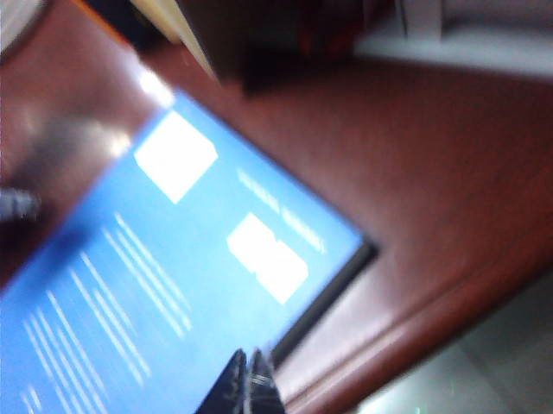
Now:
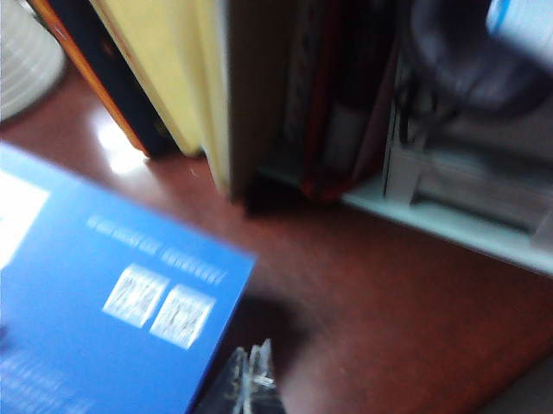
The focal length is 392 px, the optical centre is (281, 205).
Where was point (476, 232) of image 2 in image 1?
[535, 54]
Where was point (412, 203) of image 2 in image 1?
[443, 34]
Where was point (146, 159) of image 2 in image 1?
[137, 57]
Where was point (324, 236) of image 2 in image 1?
[335, 103]
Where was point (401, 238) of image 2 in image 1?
[432, 84]
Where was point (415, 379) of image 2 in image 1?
[452, 251]
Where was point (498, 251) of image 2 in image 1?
out of view
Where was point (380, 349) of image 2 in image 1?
[408, 222]
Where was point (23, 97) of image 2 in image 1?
[17, 21]
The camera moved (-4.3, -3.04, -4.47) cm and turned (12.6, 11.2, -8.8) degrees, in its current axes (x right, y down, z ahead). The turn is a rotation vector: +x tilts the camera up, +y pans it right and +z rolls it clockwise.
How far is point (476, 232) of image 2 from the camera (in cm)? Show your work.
In image 1: (535, 54)
Lens distortion: small
With the camera's turn undone = (535, 54) rotated by (-12.6, -11.2, 8.8) degrees = (440, 185)
Disparity in y = 185 - 232 = -47 px
Pixels from centre = 185 - 205 = -20 px
Depth = (focal length × move down - pixels from centre × move ahead) / disparity = (392 × (-3.04) - (-20) × (-4.47)) / (-47) = (-1191.68 - 89.4) / (-47) = -1281.08 / (-47) = 27.3 cm
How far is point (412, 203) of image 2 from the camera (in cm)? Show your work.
In image 1: (443, 34)
Lens distortion: small
With the camera's turn undone = (443, 34) rotated by (-12.6, -11.2, 8.8) degrees = (367, 153)
Disparity in y = 153 - 203 = -50 px
Pixels from centre = 153 - 205 = -52 px
Depth = (focal length × move down - pixels from centre × move ahead) / disparity = (392 × (-3.04) - (-52) × (-4.47)) / (-50) = (-1191.68 - 232.44) / (-50) = -1424.12 / (-50) = 28.5 cm
